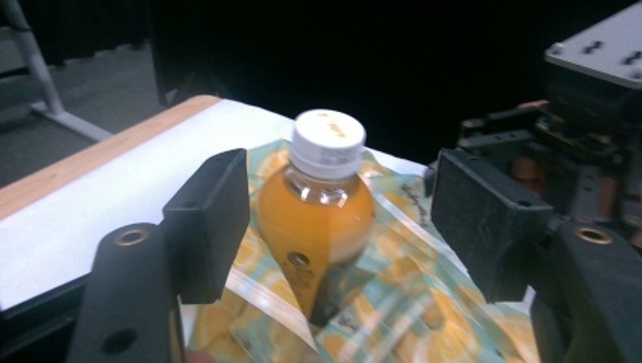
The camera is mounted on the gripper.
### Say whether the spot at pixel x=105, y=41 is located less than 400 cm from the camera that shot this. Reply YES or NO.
YES.

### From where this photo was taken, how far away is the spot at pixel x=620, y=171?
The spot at pixel x=620, y=171 appears at a camera distance of 20 cm.

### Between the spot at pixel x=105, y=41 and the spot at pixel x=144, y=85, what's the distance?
The direct distance between the spot at pixel x=105, y=41 and the spot at pixel x=144, y=85 works out to 50 cm.

